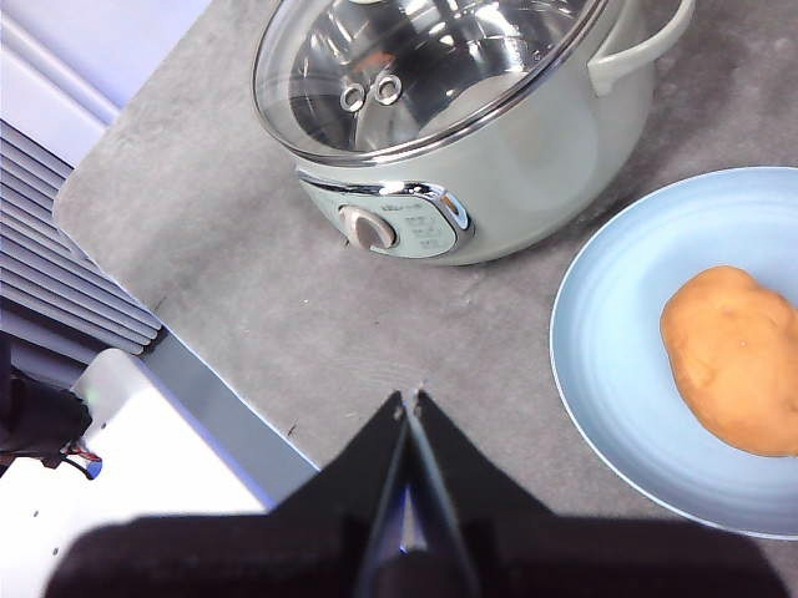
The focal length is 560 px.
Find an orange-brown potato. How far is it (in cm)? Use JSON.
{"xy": [730, 330], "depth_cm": 26.1}
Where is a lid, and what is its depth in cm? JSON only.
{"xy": [364, 80], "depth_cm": 44.0}
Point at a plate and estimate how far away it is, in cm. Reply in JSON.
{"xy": [727, 217], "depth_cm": 33.4}
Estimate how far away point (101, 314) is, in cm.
151.4
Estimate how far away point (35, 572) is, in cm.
45.4
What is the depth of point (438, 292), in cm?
41.1
